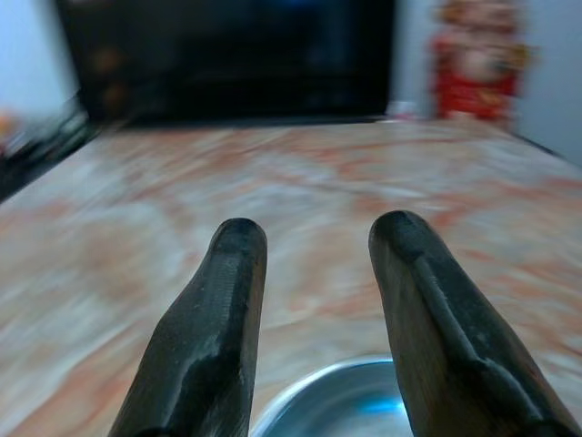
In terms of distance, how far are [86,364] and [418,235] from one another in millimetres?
282

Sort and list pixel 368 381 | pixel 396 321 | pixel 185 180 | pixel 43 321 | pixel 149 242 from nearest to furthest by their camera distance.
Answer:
pixel 396 321, pixel 368 381, pixel 43 321, pixel 149 242, pixel 185 180

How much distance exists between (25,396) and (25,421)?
0.85 inches

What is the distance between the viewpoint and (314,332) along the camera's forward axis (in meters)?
0.294

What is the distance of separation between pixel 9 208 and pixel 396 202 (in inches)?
20.91

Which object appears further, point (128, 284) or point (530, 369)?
point (128, 284)

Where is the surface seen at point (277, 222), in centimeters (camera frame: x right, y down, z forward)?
(-2.2, 0.6, 44.8)

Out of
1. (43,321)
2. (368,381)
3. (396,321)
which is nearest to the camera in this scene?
(396,321)

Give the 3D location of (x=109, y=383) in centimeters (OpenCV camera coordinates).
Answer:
(-13.2, 11.7, 25.8)

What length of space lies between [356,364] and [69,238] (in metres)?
0.372

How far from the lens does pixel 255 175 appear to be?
576 millimetres

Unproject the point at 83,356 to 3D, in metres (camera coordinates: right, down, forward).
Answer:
(-0.162, 0.106, 0.279)

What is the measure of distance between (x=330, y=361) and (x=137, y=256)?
9.48 inches

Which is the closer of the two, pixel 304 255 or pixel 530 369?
pixel 530 369

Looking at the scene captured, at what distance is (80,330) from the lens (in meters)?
0.303

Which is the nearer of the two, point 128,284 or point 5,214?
point 128,284

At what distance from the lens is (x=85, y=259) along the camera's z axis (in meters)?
0.391

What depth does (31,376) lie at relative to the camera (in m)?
0.265

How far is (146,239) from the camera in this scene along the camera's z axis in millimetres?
423

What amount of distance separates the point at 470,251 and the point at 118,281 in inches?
14.08

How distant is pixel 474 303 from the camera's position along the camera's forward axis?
6.4 cm

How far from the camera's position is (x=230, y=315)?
0.062 meters

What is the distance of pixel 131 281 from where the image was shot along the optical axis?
355 mm
